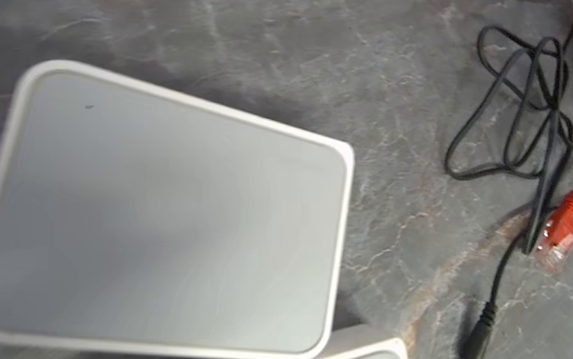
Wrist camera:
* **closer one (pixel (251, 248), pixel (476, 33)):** pixel (251, 248)
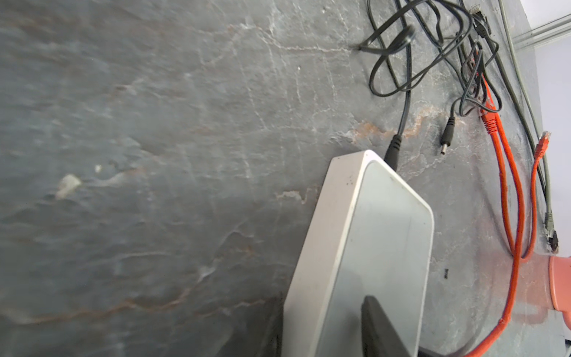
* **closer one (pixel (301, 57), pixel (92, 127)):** pixel (92, 127)
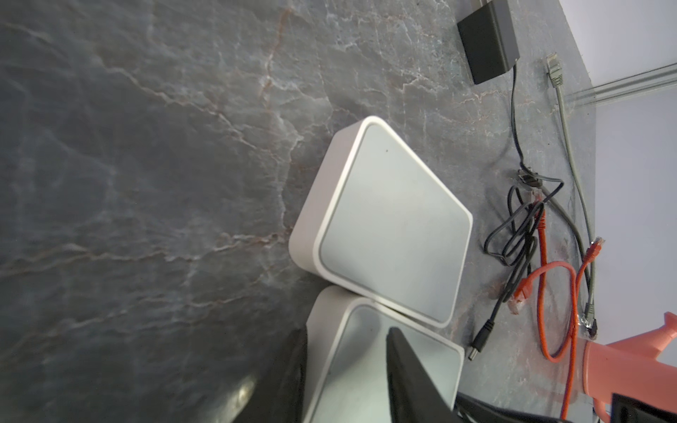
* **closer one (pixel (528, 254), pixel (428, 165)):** pixel (428, 165)
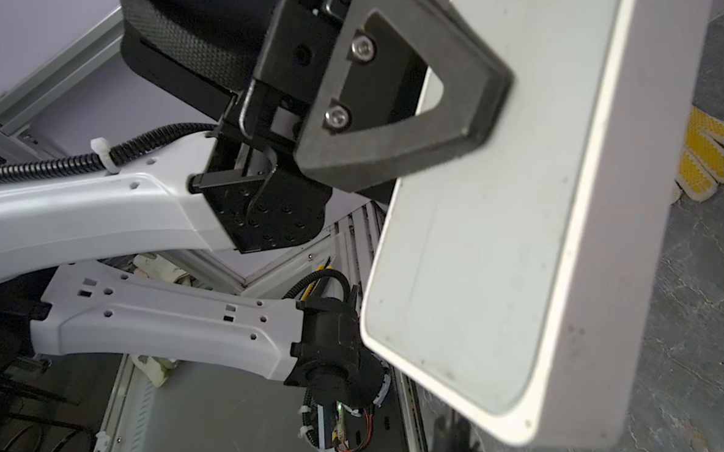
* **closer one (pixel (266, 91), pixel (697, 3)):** pixel (697, 3)
